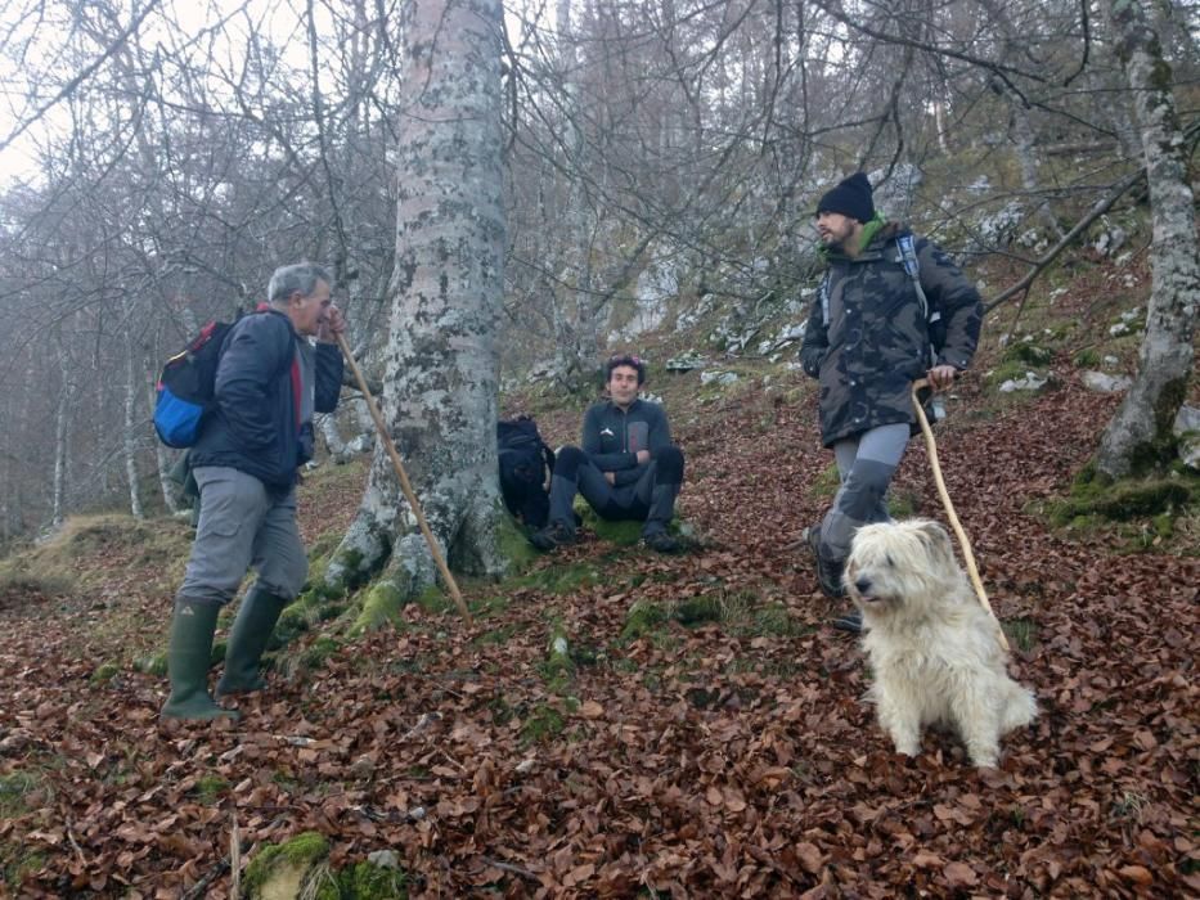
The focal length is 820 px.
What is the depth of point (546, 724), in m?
4.11
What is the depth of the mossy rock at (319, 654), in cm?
497.3
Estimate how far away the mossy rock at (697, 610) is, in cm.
556.6
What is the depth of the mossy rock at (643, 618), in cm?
540.6
